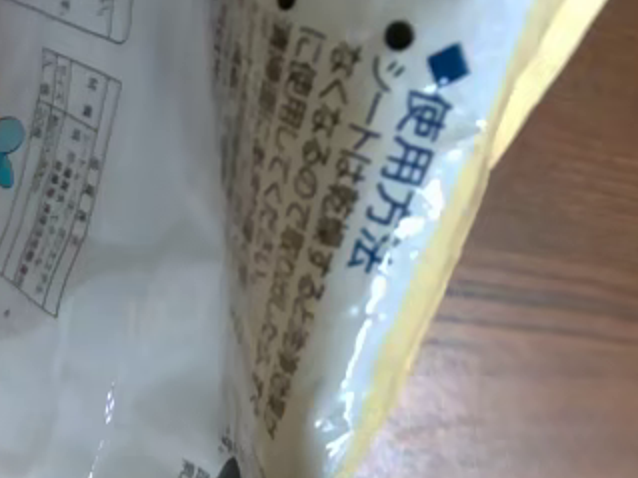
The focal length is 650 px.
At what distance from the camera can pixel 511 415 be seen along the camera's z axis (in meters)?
0.24

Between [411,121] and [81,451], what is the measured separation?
0.11 metres

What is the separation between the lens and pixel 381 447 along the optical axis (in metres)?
0.23

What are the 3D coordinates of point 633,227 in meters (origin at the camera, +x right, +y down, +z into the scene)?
(0.111, -0.004, 0.238)

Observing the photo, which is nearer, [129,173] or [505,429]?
[129,173]

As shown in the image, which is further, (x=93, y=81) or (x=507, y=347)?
(x=507, y=347)

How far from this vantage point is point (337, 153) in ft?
0.20

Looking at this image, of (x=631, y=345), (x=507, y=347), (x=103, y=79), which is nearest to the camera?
(x=103, y=79)

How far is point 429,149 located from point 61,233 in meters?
0.09

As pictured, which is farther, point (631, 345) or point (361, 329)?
point (631, 345)

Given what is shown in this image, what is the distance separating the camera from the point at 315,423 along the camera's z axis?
0.223 ft

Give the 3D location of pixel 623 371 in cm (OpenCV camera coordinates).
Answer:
(11.9, 5.2, 26.1)

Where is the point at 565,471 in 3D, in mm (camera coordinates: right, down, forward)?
(100, 95, 268)

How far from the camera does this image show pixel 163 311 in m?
0.12

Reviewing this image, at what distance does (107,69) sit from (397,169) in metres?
0.07

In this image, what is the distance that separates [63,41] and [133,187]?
29mm

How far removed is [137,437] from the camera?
12.9 cm

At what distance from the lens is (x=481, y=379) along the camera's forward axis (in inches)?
9.18

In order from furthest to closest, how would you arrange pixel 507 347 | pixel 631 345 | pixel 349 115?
pixel 631 345 → pixel 507 347 → pixel 349 115

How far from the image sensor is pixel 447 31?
0.192ft

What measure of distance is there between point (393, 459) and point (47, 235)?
0.501ft

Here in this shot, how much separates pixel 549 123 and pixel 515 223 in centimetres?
3.3

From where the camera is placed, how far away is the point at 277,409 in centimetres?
6.9
